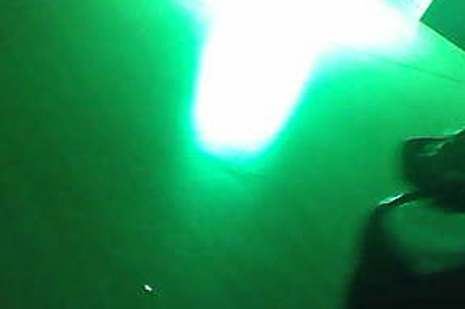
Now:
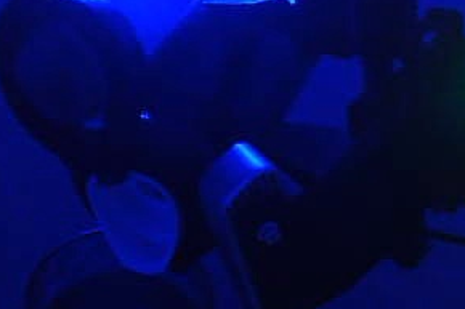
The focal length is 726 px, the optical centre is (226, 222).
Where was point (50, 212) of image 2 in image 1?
out of view
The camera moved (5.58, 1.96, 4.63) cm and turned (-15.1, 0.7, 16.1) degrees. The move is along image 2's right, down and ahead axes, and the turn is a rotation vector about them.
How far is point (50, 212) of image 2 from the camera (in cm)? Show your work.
Same point in image 1: out of view, so can't triangulate
Estimated depth: about 46.1 cm
